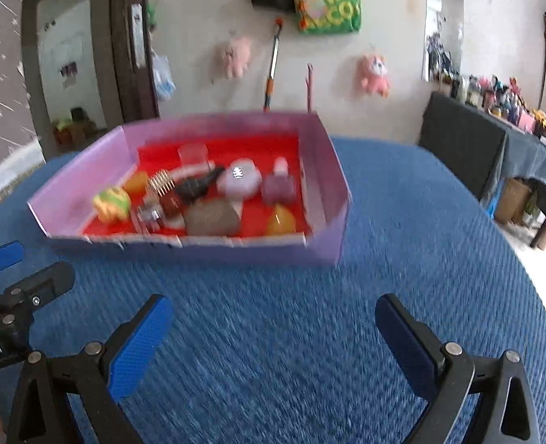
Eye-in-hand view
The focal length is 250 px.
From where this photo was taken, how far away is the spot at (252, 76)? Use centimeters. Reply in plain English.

Along the camera's viewing axis, the spot at (252, 76) is 119.6 cm out.

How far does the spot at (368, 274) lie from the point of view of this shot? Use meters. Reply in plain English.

The spot at (368, 274) sits 0.188 m from the camera.

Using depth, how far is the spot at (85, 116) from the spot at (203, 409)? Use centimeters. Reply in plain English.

The spot at (85, 116) and the spot at (203, 409) sit about 480.5 cm from each other.

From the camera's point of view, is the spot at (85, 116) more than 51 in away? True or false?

true

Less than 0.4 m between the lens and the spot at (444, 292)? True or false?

true

